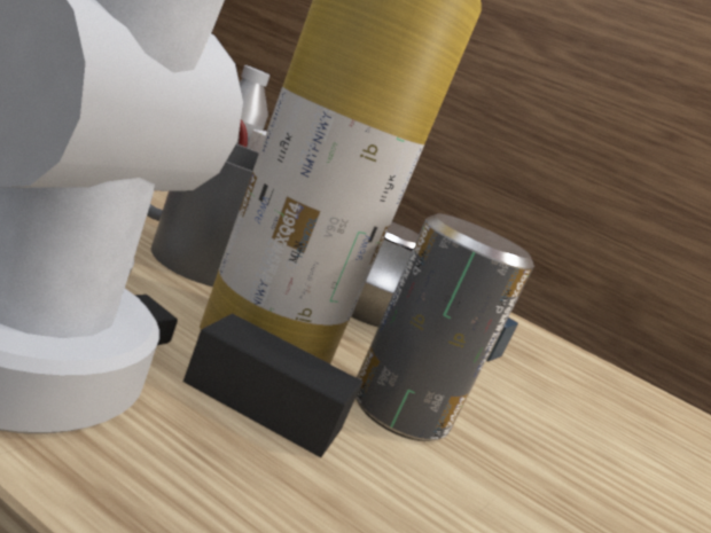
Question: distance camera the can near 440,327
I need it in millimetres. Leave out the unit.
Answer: 329

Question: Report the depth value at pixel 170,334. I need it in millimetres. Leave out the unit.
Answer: 345

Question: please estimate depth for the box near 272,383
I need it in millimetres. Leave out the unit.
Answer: 302

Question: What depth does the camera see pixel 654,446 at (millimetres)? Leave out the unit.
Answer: 492

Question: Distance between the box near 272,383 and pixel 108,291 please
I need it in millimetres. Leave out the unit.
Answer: 91

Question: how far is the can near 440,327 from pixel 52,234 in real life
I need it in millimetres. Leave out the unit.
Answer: 194

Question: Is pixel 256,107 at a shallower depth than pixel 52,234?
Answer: nope

